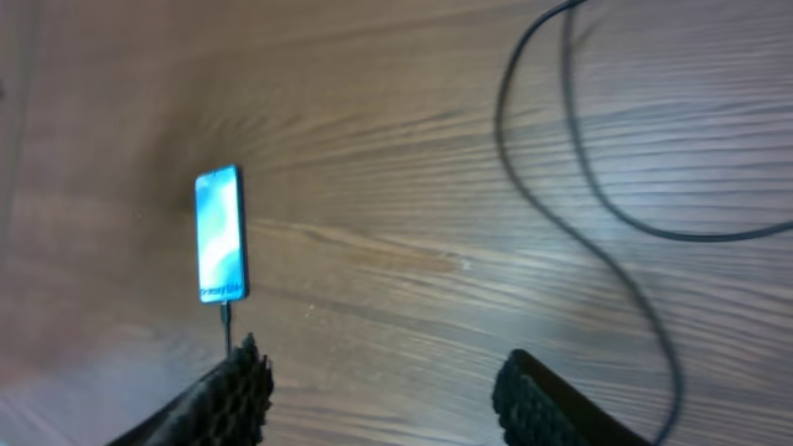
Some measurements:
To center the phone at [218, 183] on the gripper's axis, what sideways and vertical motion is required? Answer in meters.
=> Left 0.213 m, then down 0.089 m.
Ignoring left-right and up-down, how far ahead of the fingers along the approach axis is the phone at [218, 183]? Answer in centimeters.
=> About 38.6 cm.
